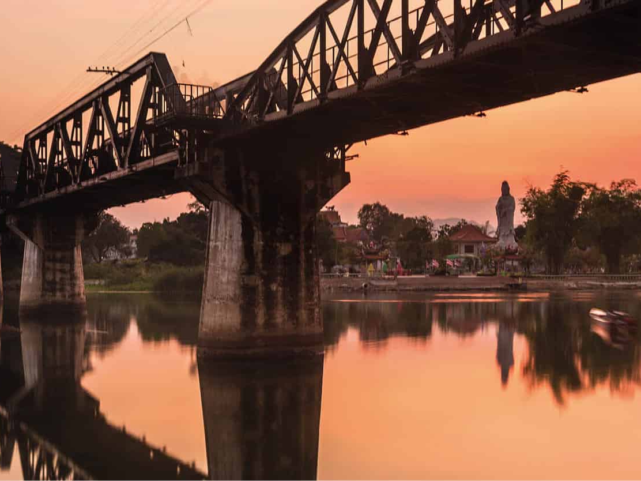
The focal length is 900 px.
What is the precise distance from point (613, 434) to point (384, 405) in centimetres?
998

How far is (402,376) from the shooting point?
47.0 meters

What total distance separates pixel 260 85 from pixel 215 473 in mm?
20089

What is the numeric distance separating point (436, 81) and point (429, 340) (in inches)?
1417

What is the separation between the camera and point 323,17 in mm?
36250

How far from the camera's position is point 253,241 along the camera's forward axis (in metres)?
45.7

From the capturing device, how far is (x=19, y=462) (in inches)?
1183

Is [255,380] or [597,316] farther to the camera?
[597,316]

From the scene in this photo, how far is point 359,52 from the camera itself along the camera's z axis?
110ft

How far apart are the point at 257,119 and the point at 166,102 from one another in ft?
31.3

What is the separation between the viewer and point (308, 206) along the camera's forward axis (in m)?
47.1

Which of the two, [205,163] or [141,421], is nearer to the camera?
[141,421]

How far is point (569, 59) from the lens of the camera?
2802 centimetres

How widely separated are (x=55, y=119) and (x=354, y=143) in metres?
41.8

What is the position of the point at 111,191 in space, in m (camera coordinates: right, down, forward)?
(-16.20, -3.82, 69.44)

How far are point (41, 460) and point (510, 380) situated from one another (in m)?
24.9

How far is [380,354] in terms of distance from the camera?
2220 inches

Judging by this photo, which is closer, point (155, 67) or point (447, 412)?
point (447, 412)

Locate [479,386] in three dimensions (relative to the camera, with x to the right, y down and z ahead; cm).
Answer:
(792, 723, 4444)

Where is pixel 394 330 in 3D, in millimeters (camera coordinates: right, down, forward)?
(5973, 7275, 72165)

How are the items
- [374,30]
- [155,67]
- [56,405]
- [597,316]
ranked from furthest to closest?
[597,316] → [155,67] → [56,405] → [374,30]

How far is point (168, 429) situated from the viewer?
3424 centimetres

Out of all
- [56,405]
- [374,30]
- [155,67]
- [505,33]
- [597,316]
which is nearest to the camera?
[505,33]
